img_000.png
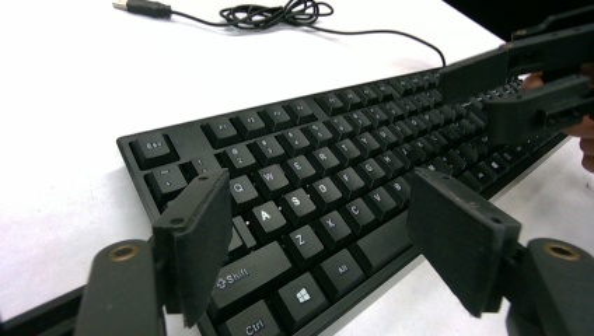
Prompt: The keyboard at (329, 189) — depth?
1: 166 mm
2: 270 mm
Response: 1: 166 mm

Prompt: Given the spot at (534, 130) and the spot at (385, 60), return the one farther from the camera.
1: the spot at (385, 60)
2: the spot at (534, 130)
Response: 1: the spot at (385, 60)

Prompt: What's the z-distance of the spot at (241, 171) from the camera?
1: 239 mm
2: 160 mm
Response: 2: 160 mm

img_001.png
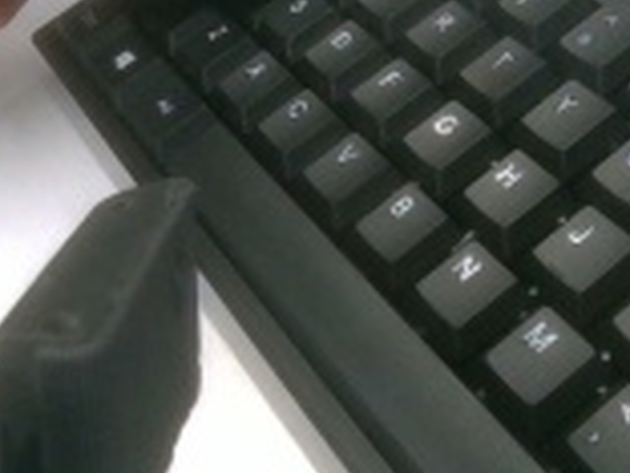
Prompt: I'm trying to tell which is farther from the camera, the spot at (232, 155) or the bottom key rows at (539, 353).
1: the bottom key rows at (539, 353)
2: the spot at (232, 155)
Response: 2: the spot at (232, 155)

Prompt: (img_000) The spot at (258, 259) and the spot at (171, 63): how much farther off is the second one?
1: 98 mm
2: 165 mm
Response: 1: 98 mm

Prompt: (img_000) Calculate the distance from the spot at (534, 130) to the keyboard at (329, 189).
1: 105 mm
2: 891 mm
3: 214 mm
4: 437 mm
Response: 1: 105 mm

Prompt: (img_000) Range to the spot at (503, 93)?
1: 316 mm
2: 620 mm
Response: 1: 316 mm

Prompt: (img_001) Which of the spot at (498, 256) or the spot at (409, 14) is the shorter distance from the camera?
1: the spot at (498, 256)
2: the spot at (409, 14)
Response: 1: the spot at (498, 256)

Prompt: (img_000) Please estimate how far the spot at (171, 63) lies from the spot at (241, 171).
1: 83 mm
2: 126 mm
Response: 2: 126 mm

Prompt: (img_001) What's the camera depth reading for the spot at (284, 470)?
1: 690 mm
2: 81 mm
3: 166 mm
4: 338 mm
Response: 3: 166 mm

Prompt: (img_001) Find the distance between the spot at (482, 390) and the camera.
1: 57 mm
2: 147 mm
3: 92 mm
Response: 2: 147 mm

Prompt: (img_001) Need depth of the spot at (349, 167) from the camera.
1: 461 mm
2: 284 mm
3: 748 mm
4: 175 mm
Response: 4: 175 mm

